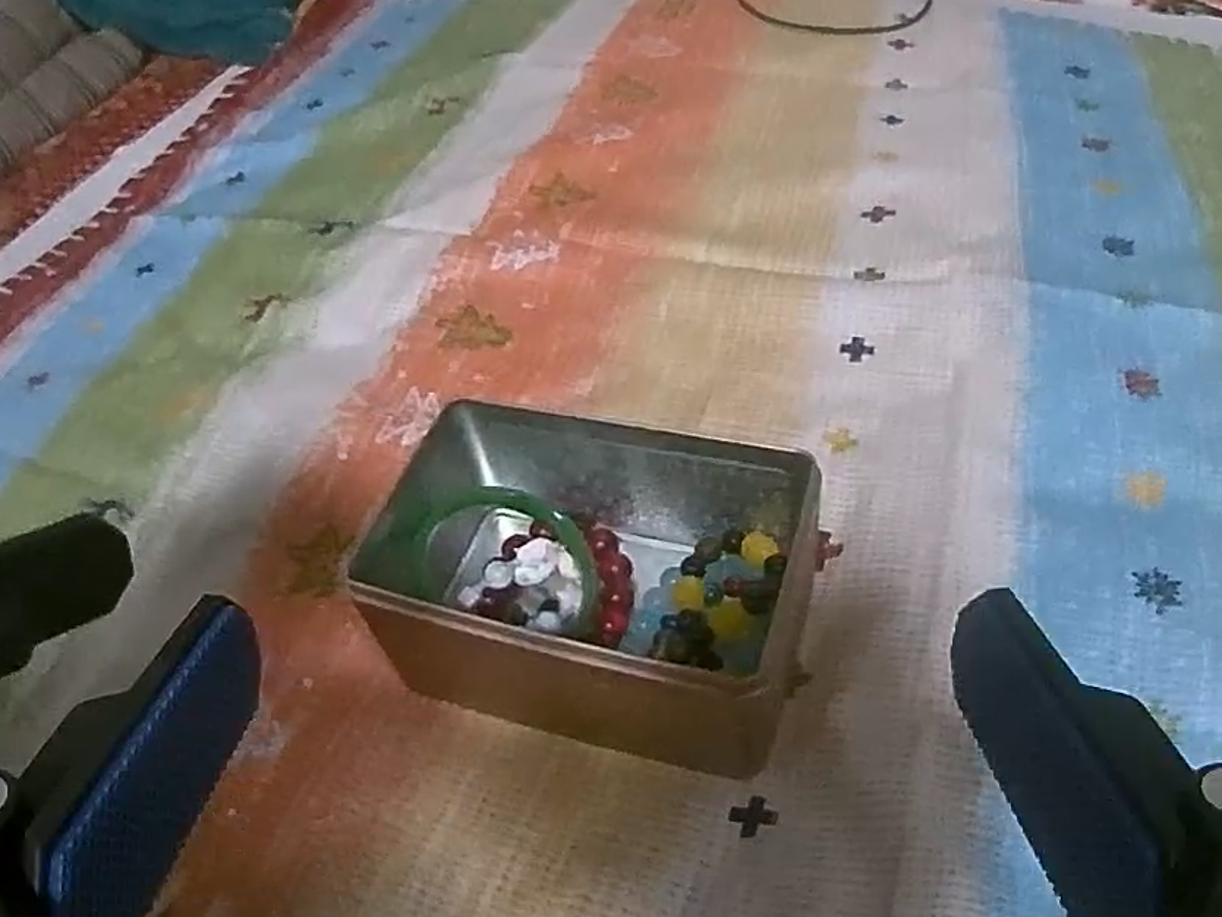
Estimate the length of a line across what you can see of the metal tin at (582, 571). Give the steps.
True span ≈ 11.0 cm
Endpoints: (555, 732), (608, 423)
Span in pixels = sqrt((608 - 555)^2 + (732 - 423)^2) = 314 px
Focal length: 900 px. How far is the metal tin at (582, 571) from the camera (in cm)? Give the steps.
Depth = focal length * true span / span in pixels = 900 * 11.0 / 314 = 31.5 cm
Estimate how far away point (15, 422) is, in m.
0.441
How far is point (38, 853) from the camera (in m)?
0.060
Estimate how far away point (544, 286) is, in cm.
47.7
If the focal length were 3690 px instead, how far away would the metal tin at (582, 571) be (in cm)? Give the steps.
Depth = focal length * true span / span in pixels = 3690 * 11.0 / 314 = 129.3 cm
